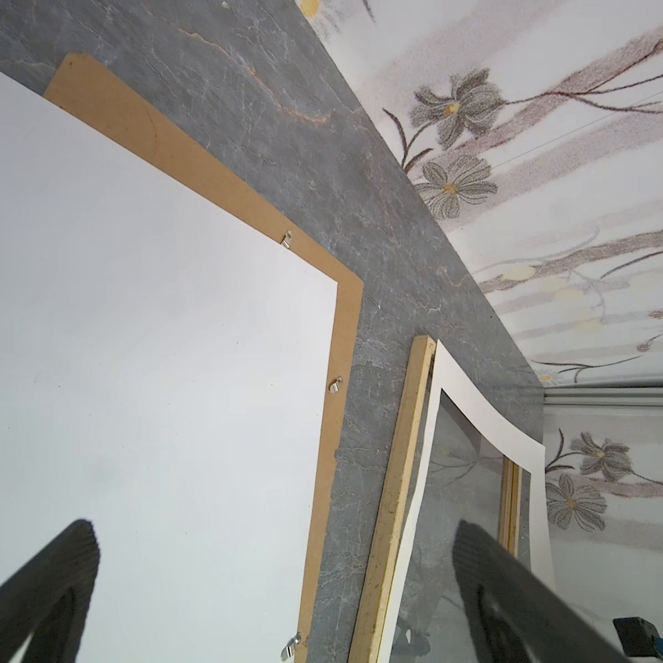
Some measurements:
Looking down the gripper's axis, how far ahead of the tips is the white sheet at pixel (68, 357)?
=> 11.7 cm.
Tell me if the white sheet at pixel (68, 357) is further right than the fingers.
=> Nope.
